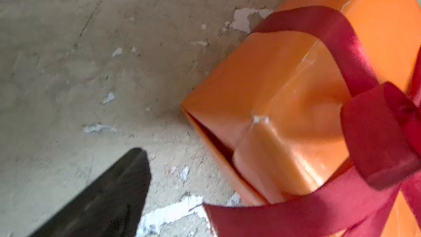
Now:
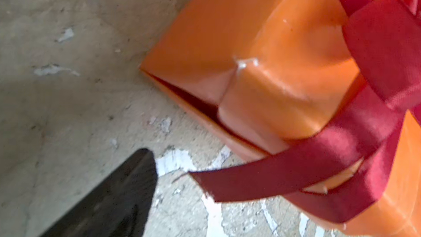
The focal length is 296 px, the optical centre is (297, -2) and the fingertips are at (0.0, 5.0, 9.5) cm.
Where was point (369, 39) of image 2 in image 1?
[360, 124]
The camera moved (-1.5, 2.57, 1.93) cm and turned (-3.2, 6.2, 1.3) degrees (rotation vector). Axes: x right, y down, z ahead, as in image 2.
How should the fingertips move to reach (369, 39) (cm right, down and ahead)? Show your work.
Same point in image 1: (360, 124)
Lens distortion: small, but non-square pixels can throw off triangulation
Depth by eye ≈ 10.0 cm
Right of the camera = (x - centre x) * depth / focal length = (369 - 297) * 10.0 / 296 = 2.4 cm
Down from the camera = (y - centre y) * depth / focal length = (39 - (-2)) * 10.0 / 296 = 1.4 cm
From the fingertips = (right, down, depth) - fingertips = (2.4, 1.4, 10.0) - (0.0, 5.0, 9.5) = (2.4, -3.6, 0.5) cm
Would the fingertips close on that exact spot? no
